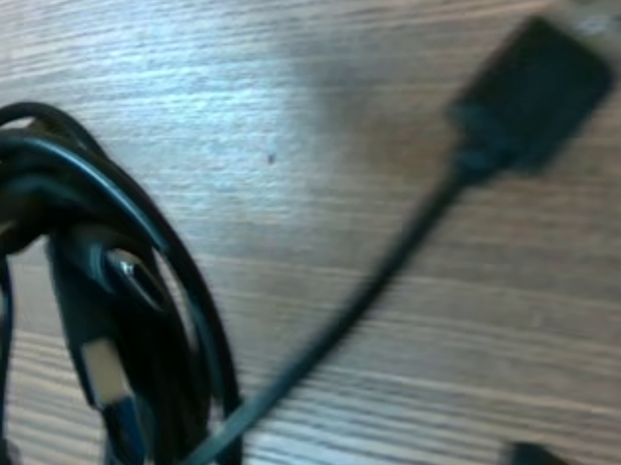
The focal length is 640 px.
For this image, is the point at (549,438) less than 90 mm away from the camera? no
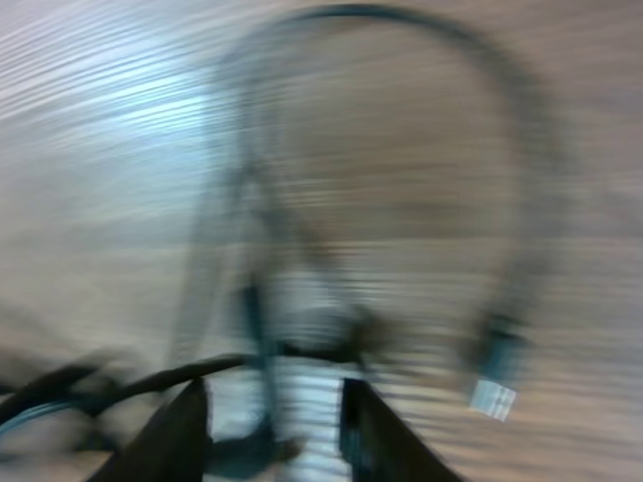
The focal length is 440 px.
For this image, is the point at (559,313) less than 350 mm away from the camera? yes
